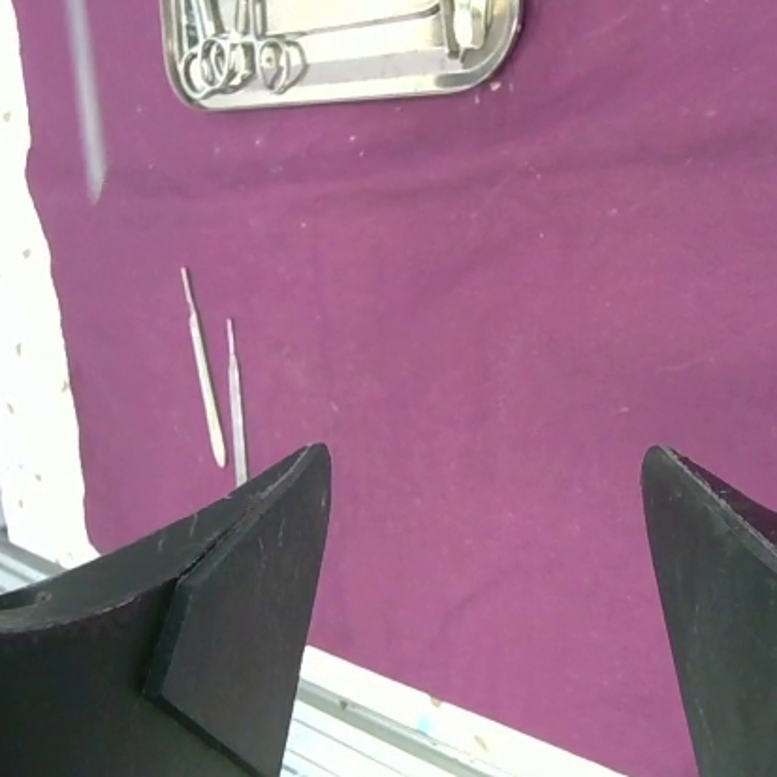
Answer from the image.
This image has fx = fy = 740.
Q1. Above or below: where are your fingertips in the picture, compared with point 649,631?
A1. Above.

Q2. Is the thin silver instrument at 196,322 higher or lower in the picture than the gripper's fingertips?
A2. Higher.

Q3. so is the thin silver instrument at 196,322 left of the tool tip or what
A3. Yes.

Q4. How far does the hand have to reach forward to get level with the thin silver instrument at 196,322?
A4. Around 25.6 centimetres.

